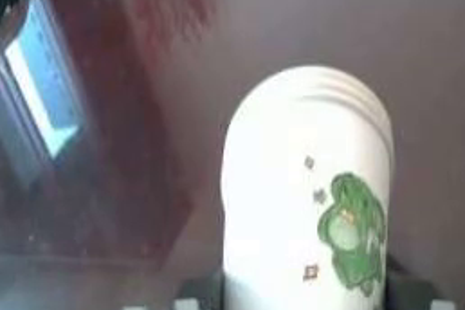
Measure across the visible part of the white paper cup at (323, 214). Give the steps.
Physical size ≈ 6.2 cm
Edges: (224, 211), (388, 217)
Size in the image = sqrt((388 - 224)^2 + (217 - 211)^2) = 164 px
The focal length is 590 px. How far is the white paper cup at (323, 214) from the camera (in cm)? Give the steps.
Depth = focal length * physical size / size in the image = 590 * 6.2 / 164 = 22.3 cm
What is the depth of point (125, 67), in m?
0.59
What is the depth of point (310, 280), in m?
0.19
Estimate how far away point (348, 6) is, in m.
0.51
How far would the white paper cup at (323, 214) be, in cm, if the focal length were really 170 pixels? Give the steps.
Depth = focal length * physical size / size in the image = 170 * 6.2 / 164 = 6.4 cm
